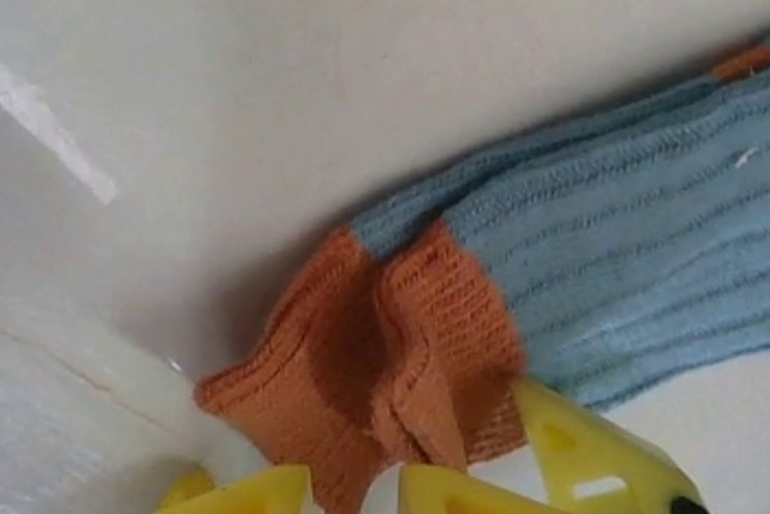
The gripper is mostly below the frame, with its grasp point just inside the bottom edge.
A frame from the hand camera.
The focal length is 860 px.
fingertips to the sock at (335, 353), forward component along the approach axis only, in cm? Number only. 5.8
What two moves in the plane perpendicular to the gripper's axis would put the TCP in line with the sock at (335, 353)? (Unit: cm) 0.3 to the left, 2.2 down
